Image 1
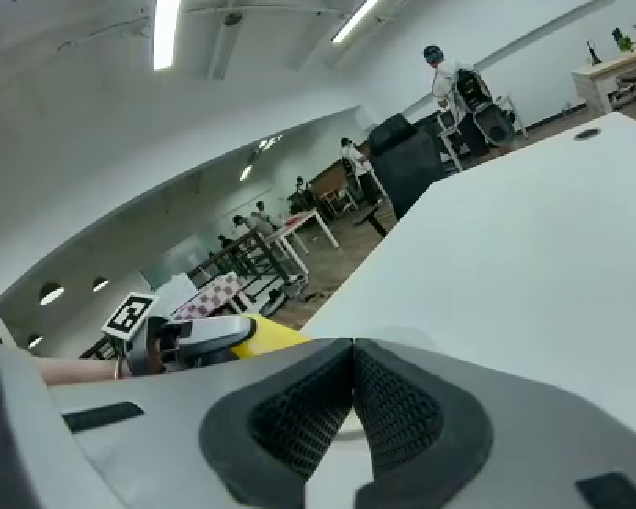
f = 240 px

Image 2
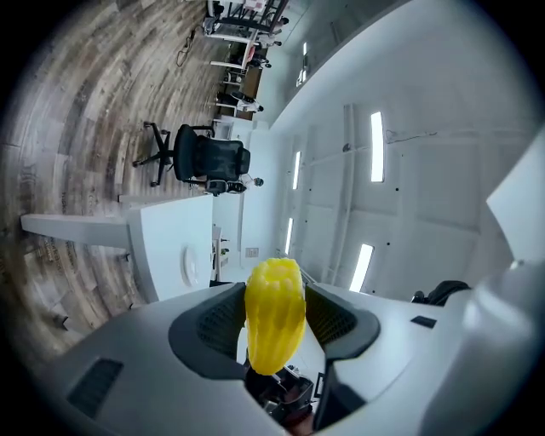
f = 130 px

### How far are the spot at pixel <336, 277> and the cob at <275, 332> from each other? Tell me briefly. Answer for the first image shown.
Looks like 2.57 m.

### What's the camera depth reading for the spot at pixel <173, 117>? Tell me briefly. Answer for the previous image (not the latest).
Maybe 2.91 m.

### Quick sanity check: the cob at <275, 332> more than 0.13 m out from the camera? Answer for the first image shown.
yep

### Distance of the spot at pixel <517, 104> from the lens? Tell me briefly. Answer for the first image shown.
Approximately 2.53 m.

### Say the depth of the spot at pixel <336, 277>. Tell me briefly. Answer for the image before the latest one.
I'd say 2.80 m.

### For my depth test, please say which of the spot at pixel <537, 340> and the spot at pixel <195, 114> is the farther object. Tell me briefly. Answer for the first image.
My answer is the spot at pixel <195, 114>.

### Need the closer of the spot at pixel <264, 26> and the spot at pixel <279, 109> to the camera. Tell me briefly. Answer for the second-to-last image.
It's the spot at pixel <264, 26>.

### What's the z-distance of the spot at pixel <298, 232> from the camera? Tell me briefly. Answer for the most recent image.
4.40 m, roughly.

